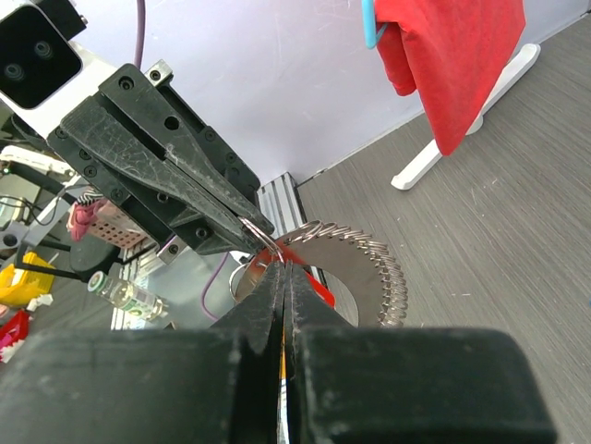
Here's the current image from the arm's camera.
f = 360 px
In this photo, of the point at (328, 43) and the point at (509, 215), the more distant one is the point at (328, 43).
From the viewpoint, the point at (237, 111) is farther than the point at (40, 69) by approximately 58.1 cm.
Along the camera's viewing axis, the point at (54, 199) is 75.2 cm out.
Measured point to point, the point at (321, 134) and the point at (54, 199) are 59.3 cm apart.
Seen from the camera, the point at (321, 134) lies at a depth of 84.0 cm.
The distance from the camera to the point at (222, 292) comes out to 80.0 cm.
